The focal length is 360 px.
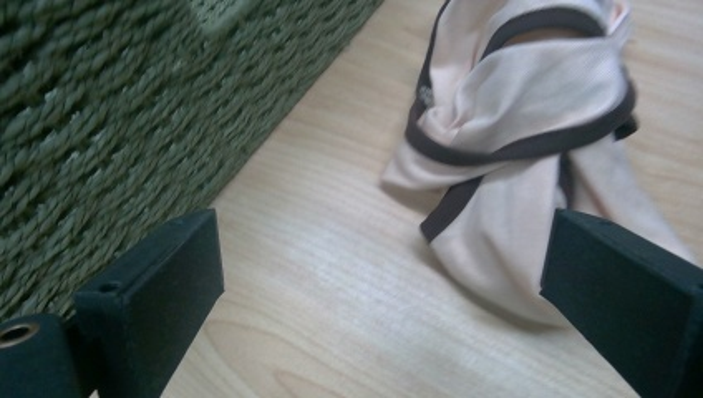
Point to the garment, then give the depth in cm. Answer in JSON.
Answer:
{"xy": [513, 141], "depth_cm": 14.6}

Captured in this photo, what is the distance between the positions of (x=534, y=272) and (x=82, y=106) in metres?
0.17

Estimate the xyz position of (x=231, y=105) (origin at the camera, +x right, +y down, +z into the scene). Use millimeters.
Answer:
(-57, -44, 171)

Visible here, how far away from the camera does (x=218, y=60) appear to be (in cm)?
15.3

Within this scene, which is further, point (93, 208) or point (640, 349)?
point (93, 208)

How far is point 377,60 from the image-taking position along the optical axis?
23.7 cm

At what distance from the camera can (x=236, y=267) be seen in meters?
0.17

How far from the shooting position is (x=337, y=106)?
219mm

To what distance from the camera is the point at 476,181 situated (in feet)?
0.52

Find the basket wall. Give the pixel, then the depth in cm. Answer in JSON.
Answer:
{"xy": [125, 125], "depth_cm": 12.8}

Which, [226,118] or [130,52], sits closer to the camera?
[130,52]

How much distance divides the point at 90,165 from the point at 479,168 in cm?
14.8

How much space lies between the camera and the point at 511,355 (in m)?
0.15

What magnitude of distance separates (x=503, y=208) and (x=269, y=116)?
0.13 m

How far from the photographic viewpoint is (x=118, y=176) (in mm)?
134

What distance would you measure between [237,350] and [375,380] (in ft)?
0.20

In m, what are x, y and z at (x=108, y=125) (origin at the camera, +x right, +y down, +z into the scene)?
(-0.083, -0.025, 0.123)

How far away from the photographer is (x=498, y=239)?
5.51 inches

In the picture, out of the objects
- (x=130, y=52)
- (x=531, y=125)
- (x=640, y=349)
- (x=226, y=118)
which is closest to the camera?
(x=640, y=349)
